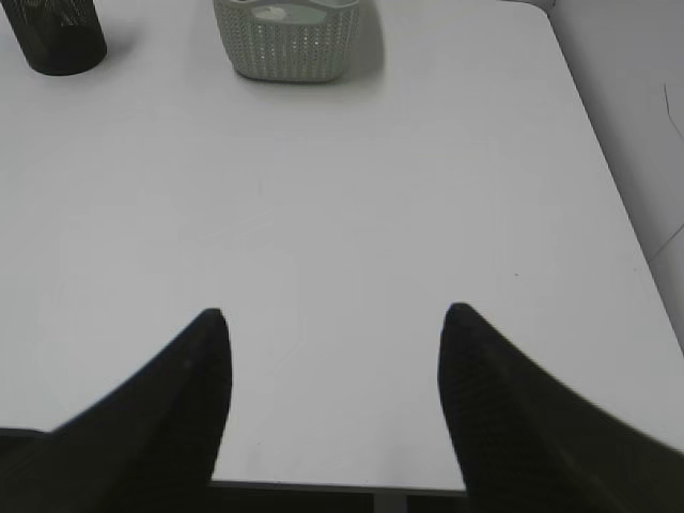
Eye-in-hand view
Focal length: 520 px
[request] Tell me whether the jaws would still fall short of the basket at pixel 276,40 once pushed 20 cm along their axis.
[reply] yes
[request] Teleop check: in the wrist view, should I jog up or down to line up with the basket at pixel 276,40, and how far? Round it.
[reply] 4 cm up
[request] how much to nudge the hand left or right for the basket at pixel 276,40
Round it.
[reply] 5 cm to the left
